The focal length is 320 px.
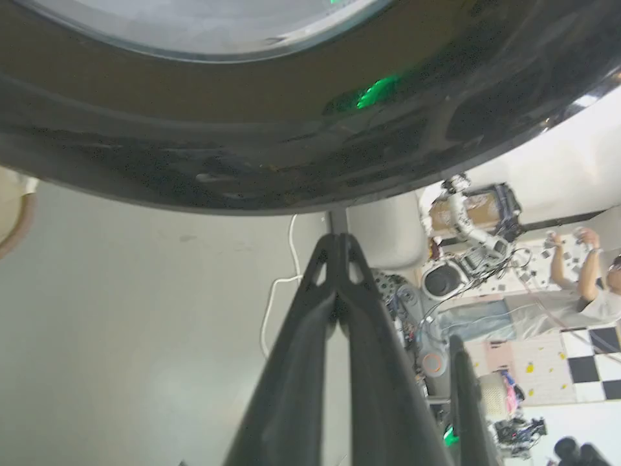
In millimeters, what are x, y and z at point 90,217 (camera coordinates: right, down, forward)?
(-358, -25, 545)

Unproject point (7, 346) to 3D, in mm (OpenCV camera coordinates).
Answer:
(-386, 145, 425)

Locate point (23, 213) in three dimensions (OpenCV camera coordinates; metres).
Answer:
(-0.301, -0.021, 0.351)

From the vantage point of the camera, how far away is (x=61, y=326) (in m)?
0.486

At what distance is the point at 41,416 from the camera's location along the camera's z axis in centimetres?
44.3

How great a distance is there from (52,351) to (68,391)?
0.064 metres

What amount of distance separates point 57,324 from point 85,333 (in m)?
0.044

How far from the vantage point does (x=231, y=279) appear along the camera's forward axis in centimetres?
83.2

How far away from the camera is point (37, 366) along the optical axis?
0.451m

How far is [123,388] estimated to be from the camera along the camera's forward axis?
0.551m

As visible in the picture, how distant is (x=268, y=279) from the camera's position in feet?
3.192

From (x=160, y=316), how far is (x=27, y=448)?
253 millimetres

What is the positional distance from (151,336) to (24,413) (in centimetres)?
20.2

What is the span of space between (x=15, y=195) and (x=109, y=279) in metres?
0.234

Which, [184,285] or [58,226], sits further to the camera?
[184,285]

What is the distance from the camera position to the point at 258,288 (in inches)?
36.40

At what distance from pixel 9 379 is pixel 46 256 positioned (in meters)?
0.164

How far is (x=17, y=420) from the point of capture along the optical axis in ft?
1.371

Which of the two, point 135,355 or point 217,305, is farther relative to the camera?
point 217,305

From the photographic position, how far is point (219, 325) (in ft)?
2.528
